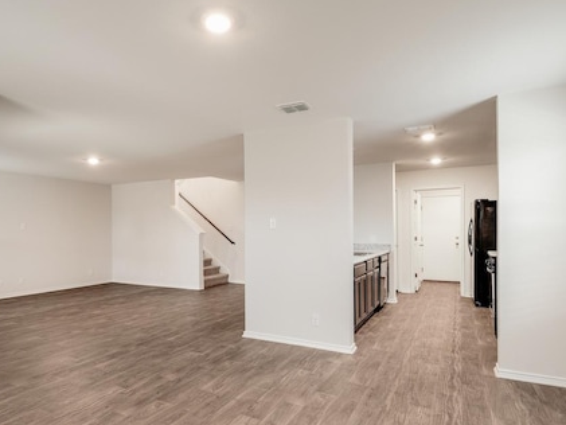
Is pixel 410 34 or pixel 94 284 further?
pixel 94 284

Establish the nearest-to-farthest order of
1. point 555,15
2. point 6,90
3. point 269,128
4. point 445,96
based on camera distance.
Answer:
1. point 555,15
2. point 6,90
3. point 445,96
4. point 269,128

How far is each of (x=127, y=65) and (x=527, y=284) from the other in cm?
378

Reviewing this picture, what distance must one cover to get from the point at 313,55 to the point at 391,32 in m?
0.52

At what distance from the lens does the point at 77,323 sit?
499 centimetres

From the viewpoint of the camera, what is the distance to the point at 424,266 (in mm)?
9499

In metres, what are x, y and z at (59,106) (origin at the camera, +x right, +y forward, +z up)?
(-2.20, 3.52, 1.03)

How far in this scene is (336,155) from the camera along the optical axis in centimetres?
428

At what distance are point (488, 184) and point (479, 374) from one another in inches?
196

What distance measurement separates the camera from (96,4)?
1997 mm

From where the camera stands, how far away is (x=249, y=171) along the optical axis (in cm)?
468

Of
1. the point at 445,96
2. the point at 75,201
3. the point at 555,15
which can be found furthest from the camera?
the point at 75,201

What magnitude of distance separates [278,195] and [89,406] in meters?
2.91

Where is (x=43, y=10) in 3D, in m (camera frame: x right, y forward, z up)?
(-1.32, 2.00, 1.11)

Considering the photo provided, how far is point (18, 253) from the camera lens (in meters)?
7.05

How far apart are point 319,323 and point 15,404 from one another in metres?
2.97

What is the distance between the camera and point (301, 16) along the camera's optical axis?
7.38ft

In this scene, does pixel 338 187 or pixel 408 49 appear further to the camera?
pixel 338 187

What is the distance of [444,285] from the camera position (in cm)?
876

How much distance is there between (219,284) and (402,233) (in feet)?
14.1

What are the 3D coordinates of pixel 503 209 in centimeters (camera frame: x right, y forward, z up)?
(194, 357, 1)

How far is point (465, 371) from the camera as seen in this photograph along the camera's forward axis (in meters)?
3.59
